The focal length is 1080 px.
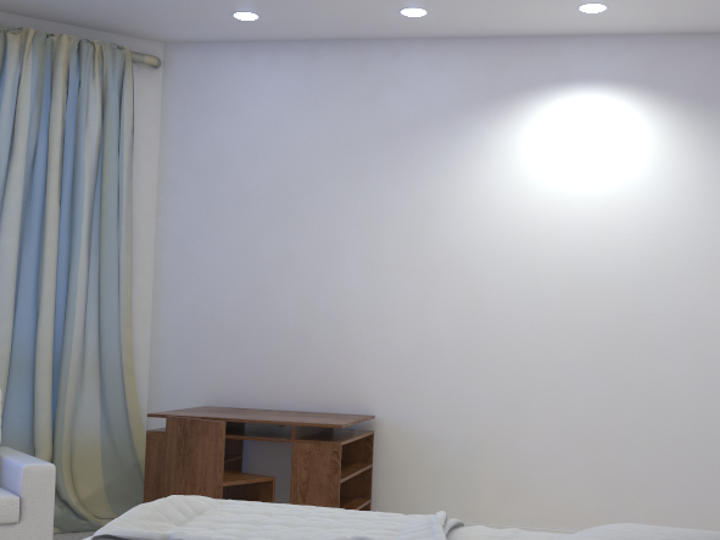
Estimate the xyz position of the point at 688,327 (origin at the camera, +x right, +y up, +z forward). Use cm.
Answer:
(156, -27, 511)

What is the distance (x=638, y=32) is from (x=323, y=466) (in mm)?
2554

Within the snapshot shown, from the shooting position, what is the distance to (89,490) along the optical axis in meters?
5.32

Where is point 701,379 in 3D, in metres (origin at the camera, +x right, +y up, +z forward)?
(1.61, -0.52, 5.08)

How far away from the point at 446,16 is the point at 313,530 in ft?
11.1

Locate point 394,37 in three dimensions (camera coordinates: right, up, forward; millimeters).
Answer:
(171, 1166, 5484)

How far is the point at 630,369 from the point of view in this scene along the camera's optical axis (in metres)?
5.15

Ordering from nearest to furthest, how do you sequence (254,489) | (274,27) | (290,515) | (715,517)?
1. (290,515)
2. (254,489)
3. (715,517)
4. (274,27)

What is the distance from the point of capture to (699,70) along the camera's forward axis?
5.19 meters

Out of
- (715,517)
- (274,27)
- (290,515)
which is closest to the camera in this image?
(290,515)

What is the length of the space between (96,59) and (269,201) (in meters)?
1.11

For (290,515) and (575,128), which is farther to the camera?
(575,128)

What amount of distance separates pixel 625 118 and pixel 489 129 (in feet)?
2.16

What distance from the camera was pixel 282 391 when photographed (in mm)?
5493

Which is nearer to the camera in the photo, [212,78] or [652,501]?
[652,501]

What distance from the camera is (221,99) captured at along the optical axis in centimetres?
568

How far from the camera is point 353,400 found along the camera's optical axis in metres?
5.41

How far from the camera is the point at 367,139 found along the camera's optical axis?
217 inches

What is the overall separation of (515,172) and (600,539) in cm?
336

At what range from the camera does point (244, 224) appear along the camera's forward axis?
18.4 feet

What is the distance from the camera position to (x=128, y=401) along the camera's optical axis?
551 centimetres

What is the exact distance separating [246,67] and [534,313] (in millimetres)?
1957
